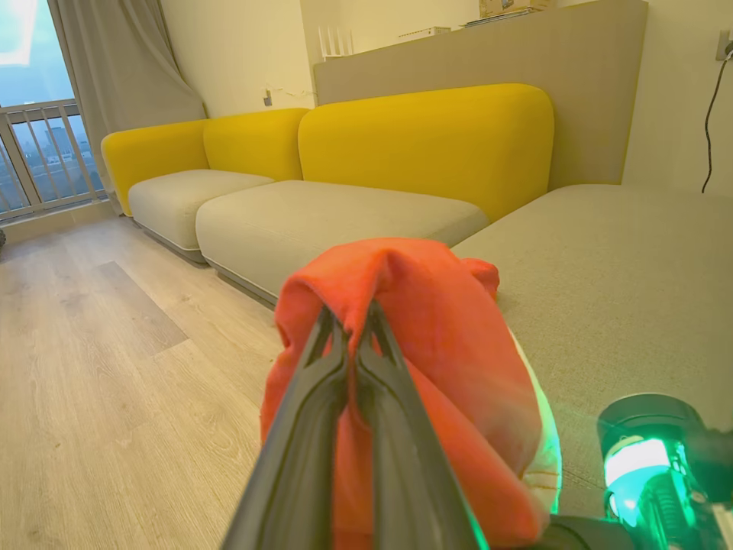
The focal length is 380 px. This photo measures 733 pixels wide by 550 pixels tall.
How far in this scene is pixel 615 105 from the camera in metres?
1.139

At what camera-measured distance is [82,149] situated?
3049 millimetres

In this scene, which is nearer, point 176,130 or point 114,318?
point 114,318

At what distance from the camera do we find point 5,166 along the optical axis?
2.765 meters

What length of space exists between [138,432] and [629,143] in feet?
5.674

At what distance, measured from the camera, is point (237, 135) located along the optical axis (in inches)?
89.43

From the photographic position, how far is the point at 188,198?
5.696 feet

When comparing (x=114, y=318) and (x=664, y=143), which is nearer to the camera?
(x=664, y=143)

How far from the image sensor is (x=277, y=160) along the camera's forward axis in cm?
201.7

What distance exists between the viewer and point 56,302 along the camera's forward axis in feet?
5.451

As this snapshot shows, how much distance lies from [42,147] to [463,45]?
3.381m

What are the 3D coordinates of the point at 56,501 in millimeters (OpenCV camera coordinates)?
(-657, 482, 759)

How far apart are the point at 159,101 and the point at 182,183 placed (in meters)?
1.542

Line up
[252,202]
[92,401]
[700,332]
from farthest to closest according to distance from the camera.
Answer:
1. [252,202]
2. [92,401]
3. [700,332]

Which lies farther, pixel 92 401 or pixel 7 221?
pixel 7 221

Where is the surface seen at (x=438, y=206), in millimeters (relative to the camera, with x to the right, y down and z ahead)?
(220, -212, 1147)

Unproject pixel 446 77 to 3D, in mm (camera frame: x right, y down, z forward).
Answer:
(319, -797, 1472)

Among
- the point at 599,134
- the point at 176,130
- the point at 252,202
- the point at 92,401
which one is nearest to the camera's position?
the point at 92,401

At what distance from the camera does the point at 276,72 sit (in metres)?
2.289

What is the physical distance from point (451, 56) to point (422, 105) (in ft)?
0.999

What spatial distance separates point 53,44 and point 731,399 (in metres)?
4.190

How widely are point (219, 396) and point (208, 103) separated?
289.8 cm

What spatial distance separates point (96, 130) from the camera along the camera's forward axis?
290.3 cm
